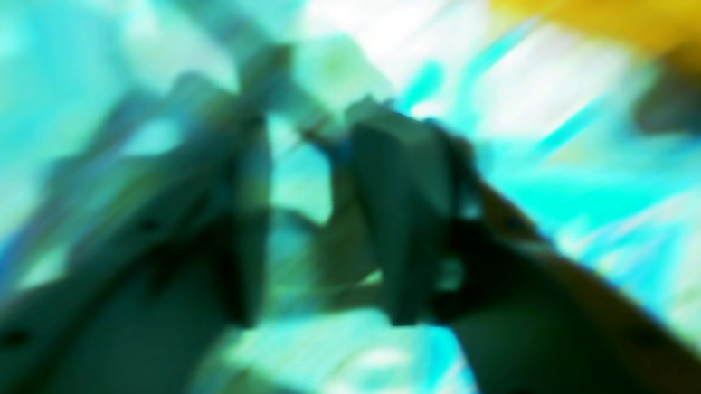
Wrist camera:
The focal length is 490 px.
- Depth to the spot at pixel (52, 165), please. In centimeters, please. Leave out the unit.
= 11.3
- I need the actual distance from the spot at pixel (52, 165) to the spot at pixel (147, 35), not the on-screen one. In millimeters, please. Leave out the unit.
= 38
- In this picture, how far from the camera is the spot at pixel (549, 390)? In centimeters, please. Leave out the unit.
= 7.0
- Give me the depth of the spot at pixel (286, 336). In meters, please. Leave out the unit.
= 0.147
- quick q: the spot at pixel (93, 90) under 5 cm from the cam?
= No
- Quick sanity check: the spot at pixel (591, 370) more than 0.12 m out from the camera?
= No
